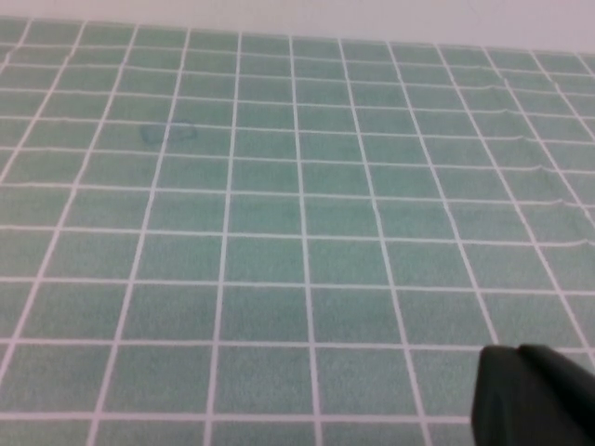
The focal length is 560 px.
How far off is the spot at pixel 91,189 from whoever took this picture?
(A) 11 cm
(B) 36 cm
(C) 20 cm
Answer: B
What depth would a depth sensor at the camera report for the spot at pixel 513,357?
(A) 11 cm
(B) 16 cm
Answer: A
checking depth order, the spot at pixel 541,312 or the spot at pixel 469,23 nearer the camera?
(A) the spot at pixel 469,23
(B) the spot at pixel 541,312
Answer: B
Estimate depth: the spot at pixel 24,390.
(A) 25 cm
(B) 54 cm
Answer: A
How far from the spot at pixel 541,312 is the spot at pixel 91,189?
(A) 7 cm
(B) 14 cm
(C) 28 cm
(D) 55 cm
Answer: C
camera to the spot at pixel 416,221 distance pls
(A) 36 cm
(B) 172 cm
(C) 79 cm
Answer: A
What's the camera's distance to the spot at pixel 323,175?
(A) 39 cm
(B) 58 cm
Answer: A
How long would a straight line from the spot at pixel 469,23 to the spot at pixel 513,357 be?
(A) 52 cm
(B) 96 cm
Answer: A
